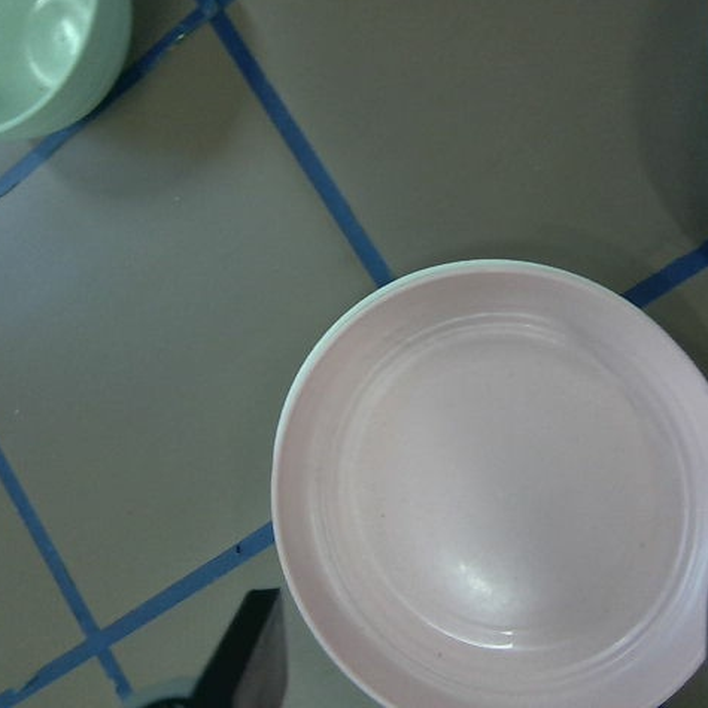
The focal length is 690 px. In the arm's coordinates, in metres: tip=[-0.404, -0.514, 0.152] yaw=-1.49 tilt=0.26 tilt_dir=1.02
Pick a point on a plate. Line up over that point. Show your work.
Plate: at (511, 503)
Going straight down, the gripper lands at: (540, 491)
Error right in the picture ≈ -0.013 m
Error up in the picture ≈ -0.005 m
Picture right, in the arm's axes = (cos(yaw), sin(yaw)) = (cos(-1.49), sin(-1.49)) = (0.081, -0.997)
Picture up, in the arm's axes = (-sin(yaw), cos(yaw)) = (0.997, 0.081)
Move = error right · picture right + error up · picture up = -0.013 · (0.081, -0.997) + (-0.005) · (0.997, 0.081) = (-0.006, 0.013) m
Target = tip + move = (-0.404, -0.514) + (-0.006, 0.013) = (-0.410, -0.501) m
Distance to move = √((-0.006)² + 0.013²) = 0.014 m
Lined up to begin with (within 0.02 m)? 0.014 < 0.02, so yes
